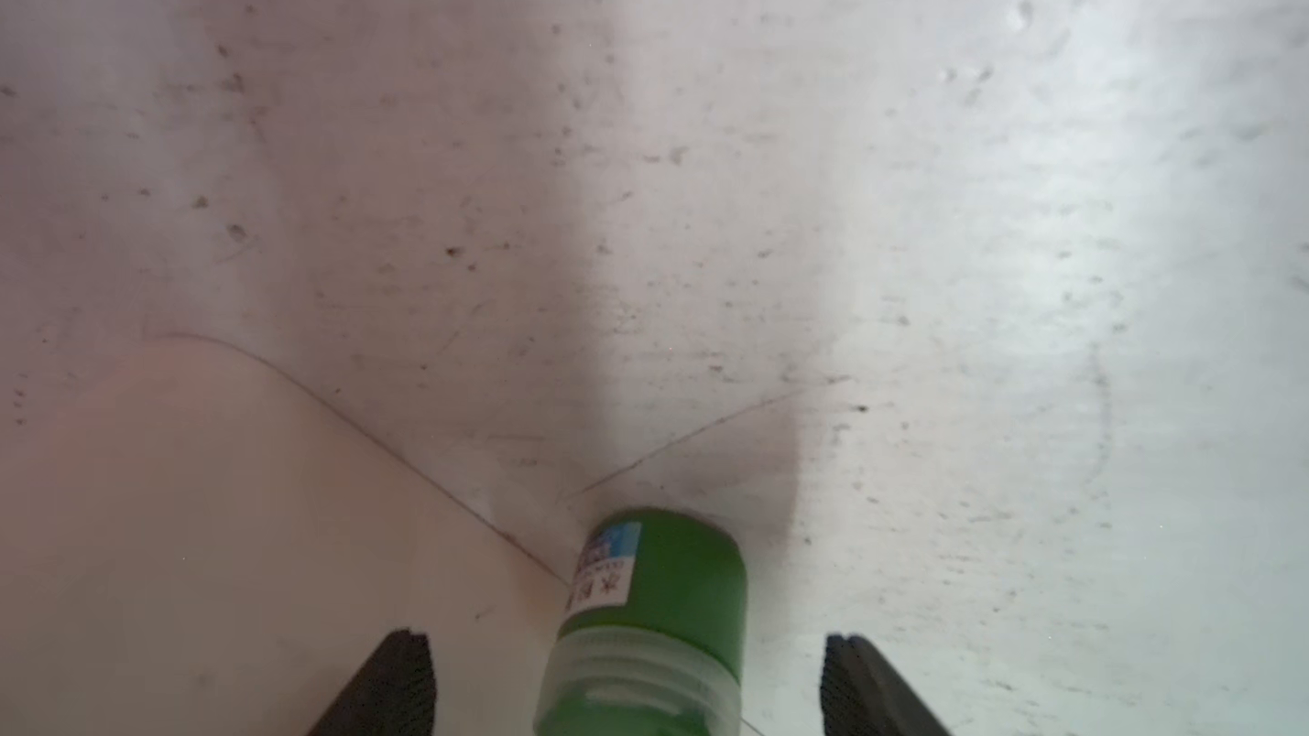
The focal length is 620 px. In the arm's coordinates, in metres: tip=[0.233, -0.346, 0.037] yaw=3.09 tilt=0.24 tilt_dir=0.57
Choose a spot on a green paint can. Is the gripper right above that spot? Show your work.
Green paint can: at (667, 593)
Going straight down, the gripper lands at: (646, 671)
Offset right in the image ~ 0.002 m
Offset up in the image ~ 0.005 m
Image right, in the arm's axes = (cos(yaw), sin(yaw)) = (cos(3.09), sin(3.09)) = (-0.999, 0.052)
Image up, in the arm's axes = (-sin(yaw), cos(yaw)) = (-0.052, -0.999)
Move = offset right * image right + offset up * image up = 0.002 * (-0.999, 0.052) + 0.005 * (-0.052, -0.999) = (-0.002, -0.005) m
Goal = tip + move = (0.233, -0.346) + (-0.002, -0.005) = (0.231, -0.351) m
Distance to move = sqrt((-0.002)**2 + (-0.005)**2) = 0.005 m
Lined up (within 0.02 m)? 0.005 < 0.02, so yes
